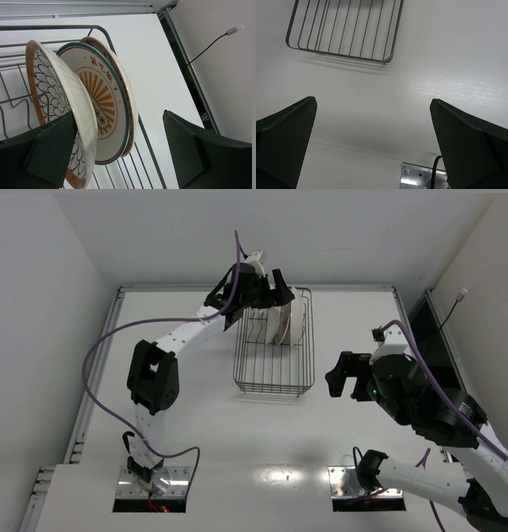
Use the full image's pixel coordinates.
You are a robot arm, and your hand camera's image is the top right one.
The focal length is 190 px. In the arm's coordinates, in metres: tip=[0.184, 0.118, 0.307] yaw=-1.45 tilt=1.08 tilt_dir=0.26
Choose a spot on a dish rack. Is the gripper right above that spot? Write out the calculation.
Dish rack: pixel (338, 53)
Spot straight below the gripper: (408, 110)
Error right in the picture ≈ -0.179 m
Error up in the picture ≈ 0.154 m
Picture right, in the arm's axes = (cos(yaw), sin(yaw)) = (cos(-1.45), sin(-1.45)) = (0.121, -0.993)
Picture up, in the arm's axes = (-sin(yaw), cos(yaw)) = (0.993, 0.121)
Move = error right × picture right + error up × picture up = -0.179 × (0.121, -0.993) + 0.154 × (0.993, 0.121) = (0.131, 0.196) m
Target = tip + move = (0.184, 0.118) + (0.131, 0.196) = (0.315, 0.314) m
Distance to move = √(0.131² + 0.196²) = 0.236 m
Lined up (within 0.02 m)? 0.236 ≥ 0.02, so no
